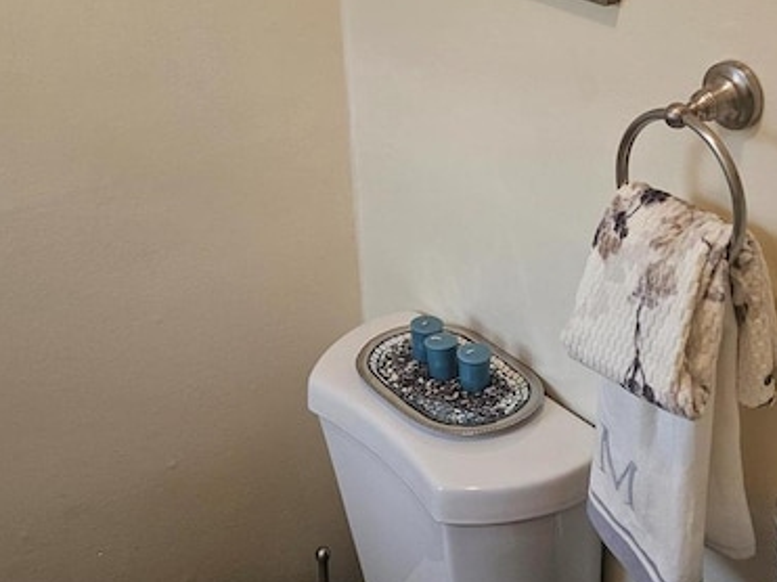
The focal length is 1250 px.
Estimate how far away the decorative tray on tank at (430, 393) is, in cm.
151.1
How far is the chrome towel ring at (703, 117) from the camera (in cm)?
114.2
